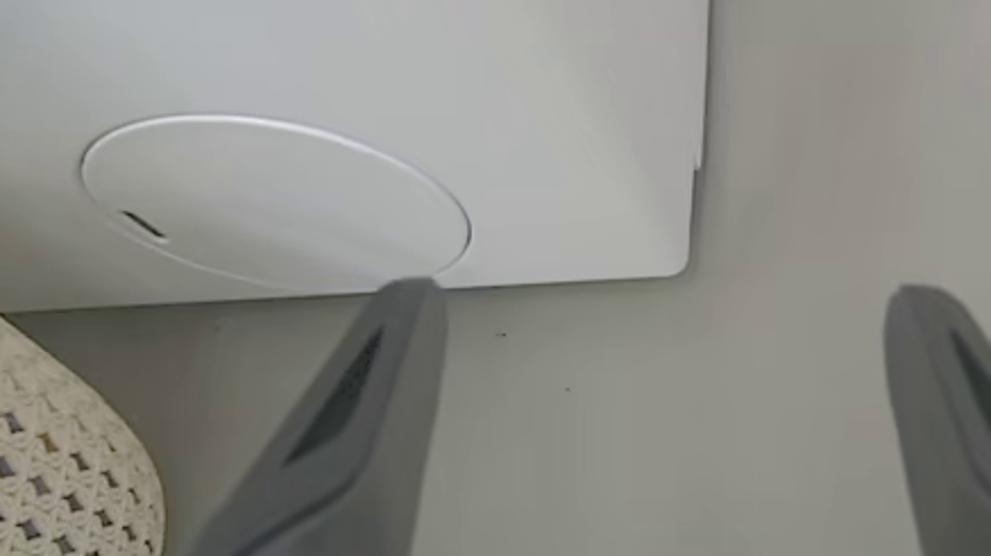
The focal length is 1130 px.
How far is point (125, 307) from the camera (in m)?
0.40
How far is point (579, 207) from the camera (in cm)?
29.8
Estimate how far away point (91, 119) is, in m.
0.28
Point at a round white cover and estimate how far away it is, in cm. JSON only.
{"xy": [275, 200], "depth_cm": 30.5}
